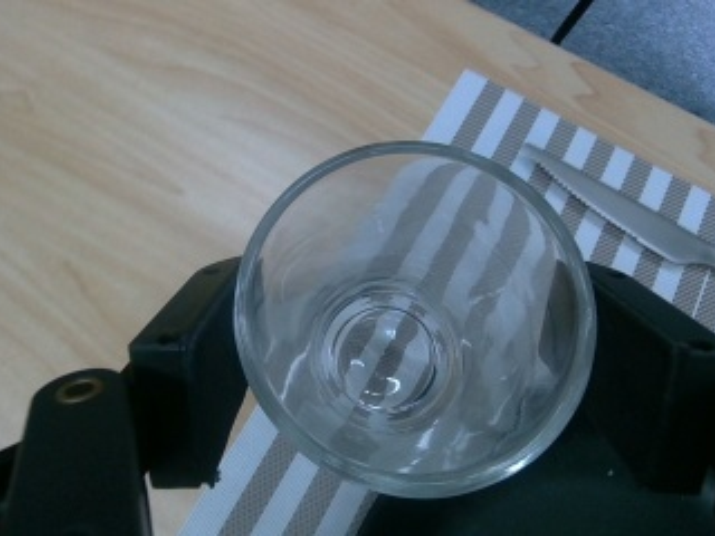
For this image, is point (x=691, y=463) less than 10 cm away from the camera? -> Yes.
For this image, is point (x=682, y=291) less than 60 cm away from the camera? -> Yes.
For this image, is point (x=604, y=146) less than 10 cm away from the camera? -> No.
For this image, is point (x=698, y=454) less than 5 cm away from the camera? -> No.
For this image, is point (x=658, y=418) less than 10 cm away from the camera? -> Yes.
